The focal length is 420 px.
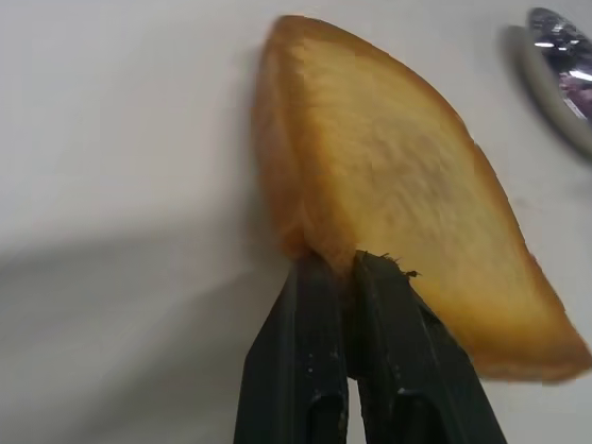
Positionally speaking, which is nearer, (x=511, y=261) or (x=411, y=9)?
(x=511, y=261)

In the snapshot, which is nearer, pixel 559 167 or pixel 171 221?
pixel 171 221

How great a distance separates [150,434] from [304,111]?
3.55 inches

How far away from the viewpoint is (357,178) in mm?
114

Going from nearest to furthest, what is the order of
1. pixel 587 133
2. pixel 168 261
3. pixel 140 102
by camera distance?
pixel 168 261, pixel 140 102, pixel 587 133

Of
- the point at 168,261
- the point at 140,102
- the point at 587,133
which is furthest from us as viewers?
the point at 587,133

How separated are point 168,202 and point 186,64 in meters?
0.059

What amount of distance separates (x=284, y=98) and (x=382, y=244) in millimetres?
48

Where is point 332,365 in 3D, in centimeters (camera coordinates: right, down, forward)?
(0.5, 2.1, 6.2)

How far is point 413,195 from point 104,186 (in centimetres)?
9.1

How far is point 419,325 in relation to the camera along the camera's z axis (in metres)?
0.070

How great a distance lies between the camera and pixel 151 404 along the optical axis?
0.335ft

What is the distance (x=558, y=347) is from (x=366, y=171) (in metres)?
0.092

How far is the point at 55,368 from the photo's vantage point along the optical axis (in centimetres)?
9.6

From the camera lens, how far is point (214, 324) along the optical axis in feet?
0.383

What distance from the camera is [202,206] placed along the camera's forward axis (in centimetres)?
13.1

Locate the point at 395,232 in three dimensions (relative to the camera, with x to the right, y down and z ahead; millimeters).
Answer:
(27, 3, 114)

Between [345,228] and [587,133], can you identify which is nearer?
[345,228]

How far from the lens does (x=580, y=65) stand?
0.342m

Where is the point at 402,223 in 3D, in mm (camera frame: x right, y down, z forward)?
(30, 0, 118)

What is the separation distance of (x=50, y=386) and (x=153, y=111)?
3.40 inches

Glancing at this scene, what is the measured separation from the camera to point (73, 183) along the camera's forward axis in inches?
4.59

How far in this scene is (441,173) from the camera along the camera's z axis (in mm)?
148
